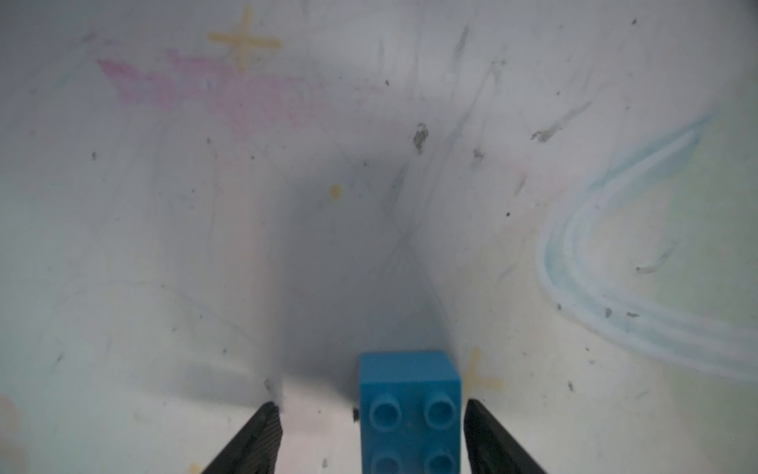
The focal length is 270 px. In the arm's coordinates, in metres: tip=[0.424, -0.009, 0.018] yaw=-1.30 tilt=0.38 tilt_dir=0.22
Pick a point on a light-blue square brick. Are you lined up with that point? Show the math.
Light-blue square brick: pixel (409, 410)
Where the gripper would land: (371, 404)
Offset right in the image ≈ 0.012 m
Offset up in the image ≈ 0.006 m (as if seen from straight overhead; perspective puts the point's pixel below the landing spot)
Image right, in the arm's axes = (cos(yaw), sin(yaw)) = (cos(-1.30), sin(-1.30)) = (0.267, -0.964)
Image up, in the arm's axes = (-sin(yaw), cos(yaw)) = (0.964, 0.267)
Move = offset right × image right + offset up × image up = 0.012 × (0.267, -0.964) + 0.006 × (0.964, 0.267) = (0.009, -0.010) m
Target = tip + move = (0.424, -0.009) + (0.009, -0.010) = (0.433, -0.019) m
Distance to move = √(0.009² + (-0.010)²) = 0.013 m
Lined up (within 0.02 m)? 0.013 < 0.02, so yes
